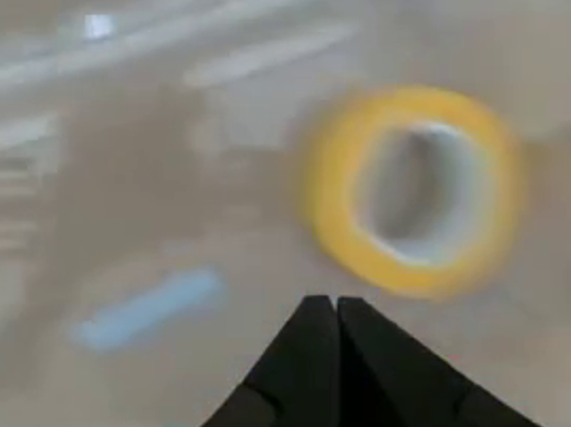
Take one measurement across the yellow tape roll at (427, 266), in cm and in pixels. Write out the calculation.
Actual size ≈ 6.0 cm
Edge pixels: (389, 289), (439, 89)
Size in the image = √((439 − 389)² + (289 − 89)²) = 206 px
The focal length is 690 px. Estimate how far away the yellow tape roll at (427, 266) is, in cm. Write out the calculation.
Distance = focal length × actual size / size in the image = 690 × 6.0 / 206 = 20.1 cm
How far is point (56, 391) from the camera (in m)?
0.211
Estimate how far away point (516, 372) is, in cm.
24.7
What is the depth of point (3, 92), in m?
0.195
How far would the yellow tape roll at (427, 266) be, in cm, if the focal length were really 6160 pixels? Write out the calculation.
Distance = focal length × actual size / size in the image = 6160 × 6.0 / 206 = 179.4 cm
